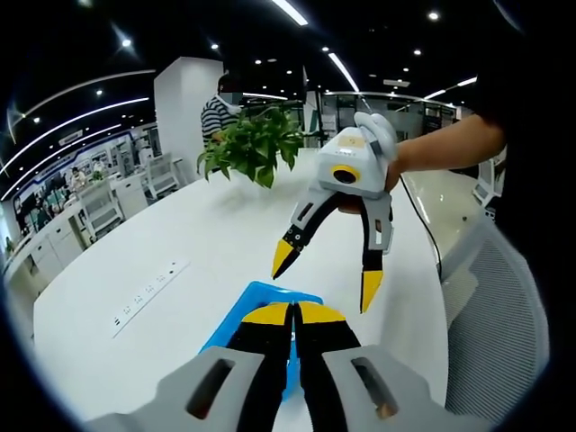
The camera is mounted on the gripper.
### Distance from camera to the spot at [265, 158]: does it exceed 96 centimeters? True or false?
False.

### Which is closest to the camera between the spot at [172, 253] and the spot at [177, 100]?
spot at [172, 253]

### Does the spot at [204, 157] lie beyond 30 centimeters of the camera? True or false?
True.

### Distance, the spot at [265, 158] to the spot at [356, 268]? I need it in centimeters. Number only.
45.1

### What is the distance between the camera and the spot at [331, 319]? I need it in centimeters. Number only.
8.3

### Please tell me the depth of the spot at [163, 238] as seen from the camera. I need it in centimeters. Number only.
52.0

### does the camera sit more than 55 centimeters from the spot at [356, 268]
True or false?
False.

